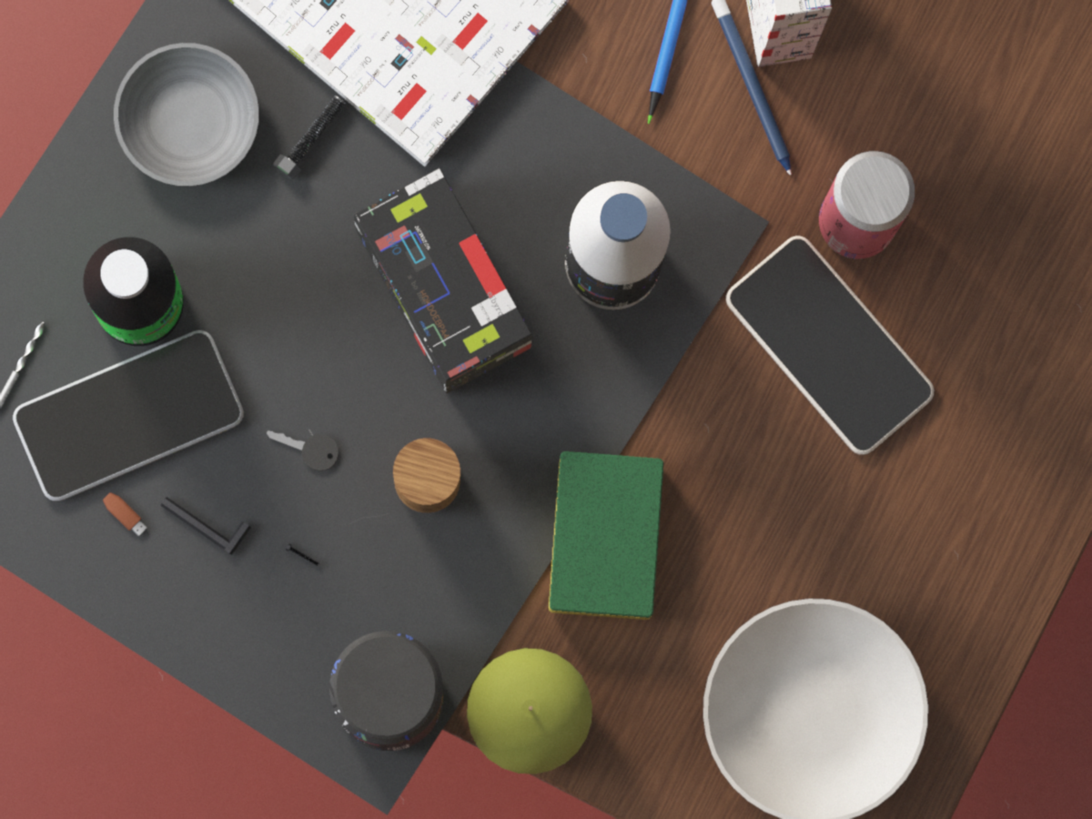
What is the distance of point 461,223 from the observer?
3.059 m

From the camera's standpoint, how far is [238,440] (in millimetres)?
3115

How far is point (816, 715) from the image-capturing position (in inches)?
122.06

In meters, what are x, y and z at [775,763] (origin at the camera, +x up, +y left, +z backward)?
(-0.238, -0.155, -3.095)

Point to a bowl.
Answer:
(815,711)

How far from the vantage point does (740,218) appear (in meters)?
3.138

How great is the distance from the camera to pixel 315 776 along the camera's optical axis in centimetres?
375.4

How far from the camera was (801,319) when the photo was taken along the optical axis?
3126mm

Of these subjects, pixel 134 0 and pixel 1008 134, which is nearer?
pixel 1008 134

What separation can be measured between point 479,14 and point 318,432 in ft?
1.002

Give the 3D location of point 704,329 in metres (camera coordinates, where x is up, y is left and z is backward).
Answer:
(0.054, -0.108, -3.132)

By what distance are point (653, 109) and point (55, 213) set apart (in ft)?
1.358

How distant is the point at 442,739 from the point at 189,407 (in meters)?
0.722

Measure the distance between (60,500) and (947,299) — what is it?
617mm

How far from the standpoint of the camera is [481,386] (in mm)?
3122

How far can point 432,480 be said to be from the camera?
305.3 cm

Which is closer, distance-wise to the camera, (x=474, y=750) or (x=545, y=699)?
(x=545, y=699)

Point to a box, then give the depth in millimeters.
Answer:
[442, 280], 3054 millimeters
